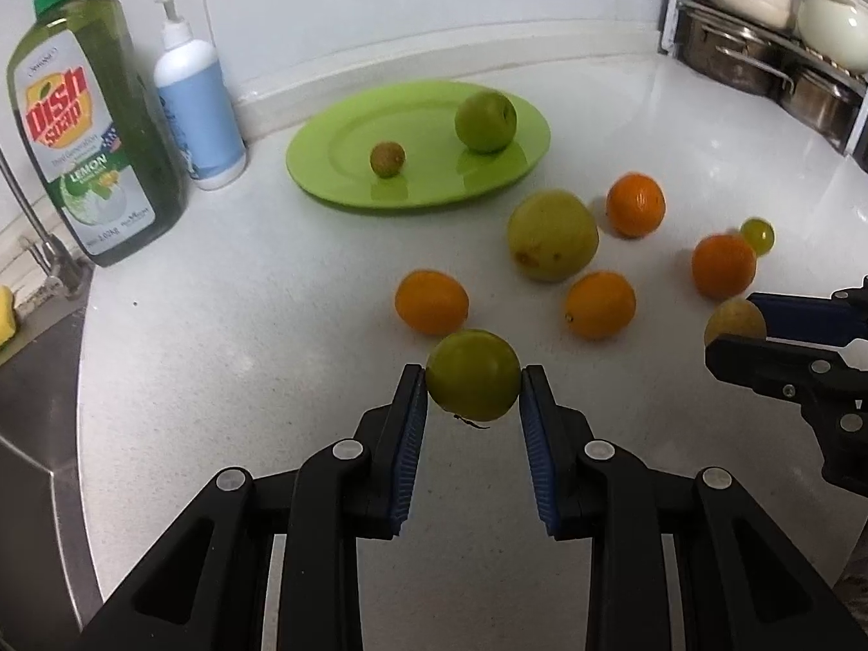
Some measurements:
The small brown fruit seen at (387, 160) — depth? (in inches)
About 10.8 inches
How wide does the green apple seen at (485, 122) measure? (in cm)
About 4.9 centimeters
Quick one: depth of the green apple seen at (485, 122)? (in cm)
About 28.0 centimeters
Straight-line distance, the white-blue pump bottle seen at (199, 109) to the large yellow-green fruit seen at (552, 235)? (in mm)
About 289 millimeters
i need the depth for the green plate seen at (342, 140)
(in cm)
About 32.8 centimeters
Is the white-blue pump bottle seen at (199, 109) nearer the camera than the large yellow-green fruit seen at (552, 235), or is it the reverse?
The large yellow-green fruit
